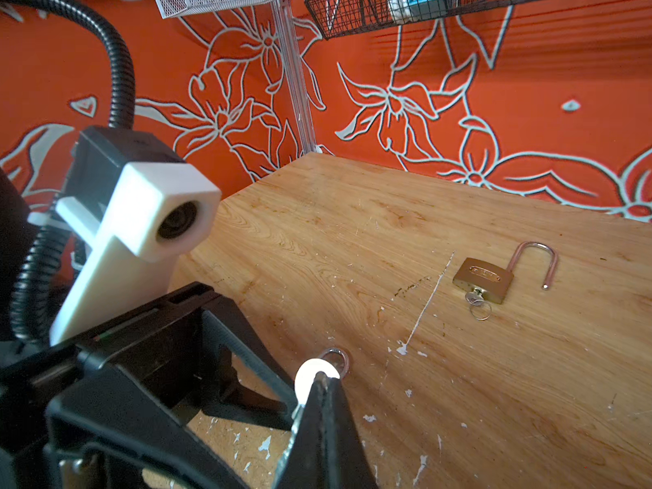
Prompt: The point at x=426, y=107 is less than 100 cm from camera, true? (yes/no)
Response: yes

Prompt: The point at x=77, y=439 is less than 23 cm from camera, true? (yes/no)
Response: yes

Prompt: The point at x=571, y=193 is less than 80 cm from camera, true? (yes/no)
Response: yes

Prompt: The point at x=309, y=467 is less than 15 cm from camera, true? (yes/no)
Response: yes

Prompt: The point at x=390, y=260 is less than 90 cm from camera, true? (yes/no)
Response: yes

Prompt: The point at x=549, y=142 is less than 60 cm from camera, true? (yes/no)
Response: yes

